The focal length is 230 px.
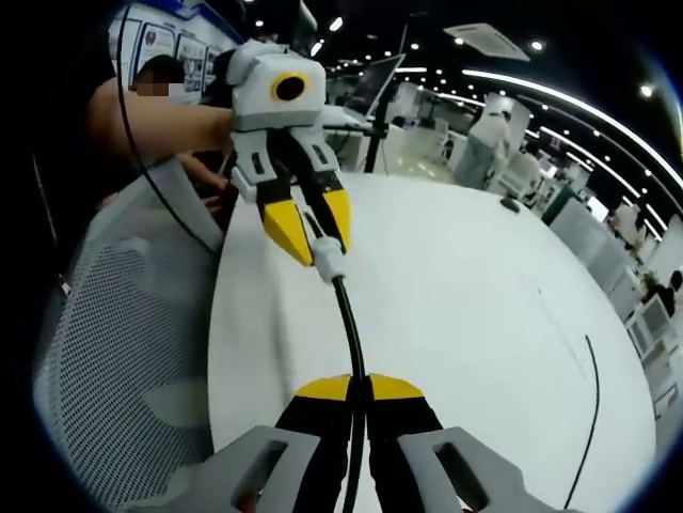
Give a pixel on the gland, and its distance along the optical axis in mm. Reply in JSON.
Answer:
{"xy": [327, 260], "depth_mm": 141}

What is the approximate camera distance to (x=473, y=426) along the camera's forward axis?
6.73 inches

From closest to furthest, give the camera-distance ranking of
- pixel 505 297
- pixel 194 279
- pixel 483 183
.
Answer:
pixel 194 279 → pixel 505 297 → pixel 483 183

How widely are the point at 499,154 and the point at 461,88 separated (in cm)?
351.1

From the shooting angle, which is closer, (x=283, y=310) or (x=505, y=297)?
(x=283, y=310)

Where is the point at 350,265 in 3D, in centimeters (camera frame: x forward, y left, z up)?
(33.0, -0.1, 0.0)

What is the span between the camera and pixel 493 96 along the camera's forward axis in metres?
3.658

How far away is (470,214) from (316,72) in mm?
572

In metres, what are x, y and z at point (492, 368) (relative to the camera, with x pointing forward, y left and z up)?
(0.229, -0.185, -0.133)

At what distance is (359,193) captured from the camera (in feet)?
1.704

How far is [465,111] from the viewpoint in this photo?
165.23 inches

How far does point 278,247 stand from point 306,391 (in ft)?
0.917

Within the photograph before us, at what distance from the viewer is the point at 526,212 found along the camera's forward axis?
0.783 meters

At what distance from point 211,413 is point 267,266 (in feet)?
0.670

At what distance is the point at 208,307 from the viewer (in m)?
0.253

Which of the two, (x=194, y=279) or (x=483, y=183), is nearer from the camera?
(x=194, y=279)

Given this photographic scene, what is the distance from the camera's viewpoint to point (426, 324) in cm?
27.0

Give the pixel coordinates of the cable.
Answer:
[346,320]

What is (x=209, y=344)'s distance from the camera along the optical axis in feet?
0.658
